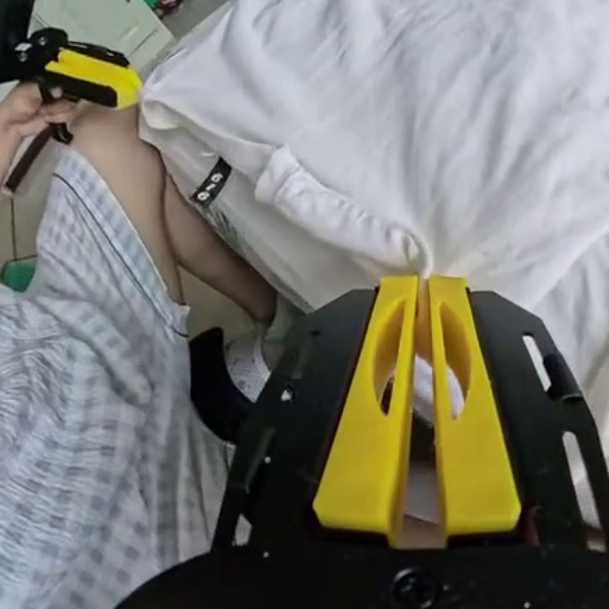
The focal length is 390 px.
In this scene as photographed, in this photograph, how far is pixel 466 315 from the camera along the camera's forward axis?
0.307ft

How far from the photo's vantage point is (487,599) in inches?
1.58

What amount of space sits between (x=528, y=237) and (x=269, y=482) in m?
0.236

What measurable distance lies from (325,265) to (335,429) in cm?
26.2

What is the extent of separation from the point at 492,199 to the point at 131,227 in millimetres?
523

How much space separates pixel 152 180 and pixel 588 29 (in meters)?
0.640

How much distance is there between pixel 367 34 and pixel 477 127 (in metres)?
0.193

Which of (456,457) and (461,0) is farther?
(461,0)

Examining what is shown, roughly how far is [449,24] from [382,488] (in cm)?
42.4

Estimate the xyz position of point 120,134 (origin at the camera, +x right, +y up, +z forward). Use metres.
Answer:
(-0.309, 0.260, 0.582)

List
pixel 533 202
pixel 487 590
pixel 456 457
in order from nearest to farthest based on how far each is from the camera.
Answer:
pixel 487 590, pixel 456 457, pixel 533 202

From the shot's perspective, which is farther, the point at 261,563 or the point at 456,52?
the point at 456,52

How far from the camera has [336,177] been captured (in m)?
0.320

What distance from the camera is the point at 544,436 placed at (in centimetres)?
6.2

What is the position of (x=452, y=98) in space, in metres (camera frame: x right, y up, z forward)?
(0.119, 0.180, 0.293)

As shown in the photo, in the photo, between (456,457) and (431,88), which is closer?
(456,457)

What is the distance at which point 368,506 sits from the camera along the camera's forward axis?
0.061 meters

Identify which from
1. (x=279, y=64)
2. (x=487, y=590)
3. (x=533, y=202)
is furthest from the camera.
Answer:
(x=279, y=64)

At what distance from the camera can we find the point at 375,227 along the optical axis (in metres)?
0.290

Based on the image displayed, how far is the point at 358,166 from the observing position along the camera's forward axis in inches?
12.32

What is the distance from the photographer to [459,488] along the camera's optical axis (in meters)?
0.060

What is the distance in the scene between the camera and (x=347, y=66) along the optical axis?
0.360 metres

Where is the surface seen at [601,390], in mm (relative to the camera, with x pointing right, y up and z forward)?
(178, -57, 190)
